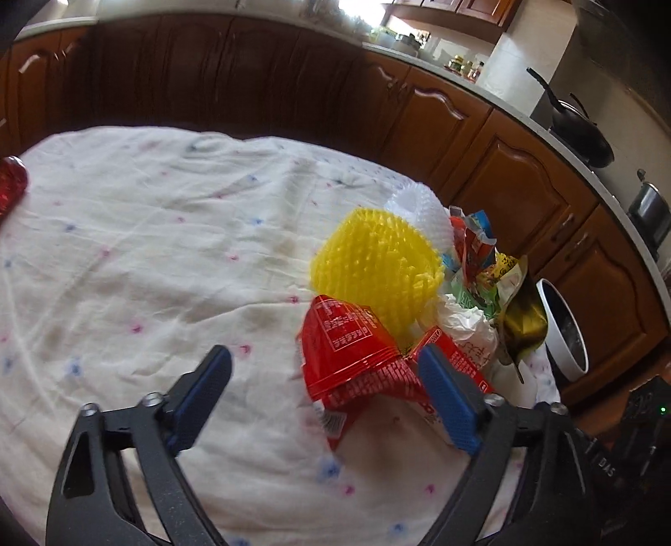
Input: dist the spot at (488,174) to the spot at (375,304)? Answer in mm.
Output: 790 mm
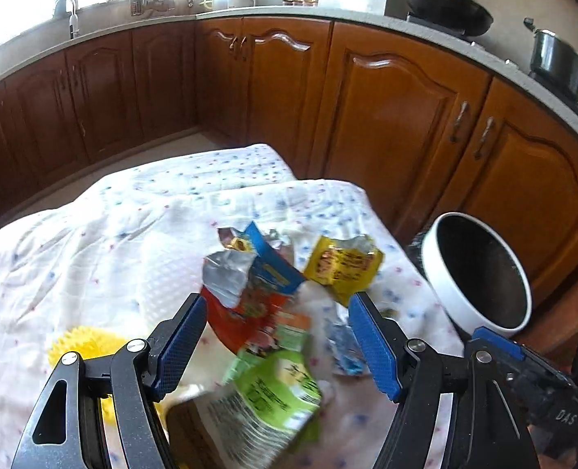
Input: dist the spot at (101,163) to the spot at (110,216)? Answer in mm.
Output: 1198 mm
